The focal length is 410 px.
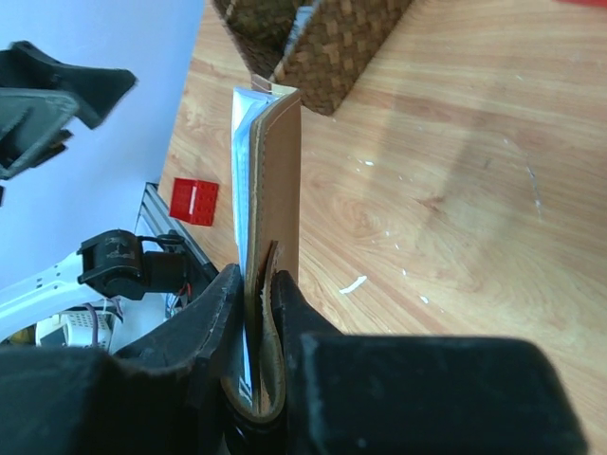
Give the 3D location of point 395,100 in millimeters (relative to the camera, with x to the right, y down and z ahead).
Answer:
(76, -106, 342)

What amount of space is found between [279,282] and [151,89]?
75.0 centimetres

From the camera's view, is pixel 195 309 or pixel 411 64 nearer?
pixel 195 309

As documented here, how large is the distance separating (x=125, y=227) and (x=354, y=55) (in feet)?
2.233

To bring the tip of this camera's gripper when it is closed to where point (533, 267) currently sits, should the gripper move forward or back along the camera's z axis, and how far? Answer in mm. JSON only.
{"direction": "forward", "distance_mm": 98}

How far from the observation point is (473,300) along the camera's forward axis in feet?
0.895

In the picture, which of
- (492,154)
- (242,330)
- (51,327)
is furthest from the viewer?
(51,327)

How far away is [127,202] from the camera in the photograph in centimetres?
83.9

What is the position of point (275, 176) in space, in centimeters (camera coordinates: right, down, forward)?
(-0.9, -1.6, 12.9)

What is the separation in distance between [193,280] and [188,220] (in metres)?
0.089

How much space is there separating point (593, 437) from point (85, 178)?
0.827 meters

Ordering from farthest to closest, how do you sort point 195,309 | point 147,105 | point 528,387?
point 147,105 → point 195,309 → point 528,387

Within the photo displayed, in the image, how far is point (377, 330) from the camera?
33.1 centimetres

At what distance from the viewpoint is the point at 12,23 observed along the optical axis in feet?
2.003

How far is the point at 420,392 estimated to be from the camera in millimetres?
33

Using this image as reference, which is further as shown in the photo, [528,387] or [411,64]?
[411,64]

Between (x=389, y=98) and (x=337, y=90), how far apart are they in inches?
2.13

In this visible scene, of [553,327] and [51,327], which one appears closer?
[553,327]

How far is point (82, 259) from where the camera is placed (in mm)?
528

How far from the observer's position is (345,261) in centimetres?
36.7

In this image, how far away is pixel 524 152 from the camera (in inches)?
10.15

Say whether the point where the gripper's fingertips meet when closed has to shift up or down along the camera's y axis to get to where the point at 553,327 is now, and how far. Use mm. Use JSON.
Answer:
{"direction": "down", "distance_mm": 39}

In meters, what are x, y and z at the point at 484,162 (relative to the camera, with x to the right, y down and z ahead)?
(0.119, -0.043, 0.278)

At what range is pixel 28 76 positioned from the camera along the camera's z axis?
358mm

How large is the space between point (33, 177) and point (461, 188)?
75.1cm

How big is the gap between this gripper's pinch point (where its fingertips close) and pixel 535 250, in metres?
0.182

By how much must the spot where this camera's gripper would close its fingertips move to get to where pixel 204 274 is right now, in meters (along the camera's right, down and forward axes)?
(-0.125, 0.050, 0.424)
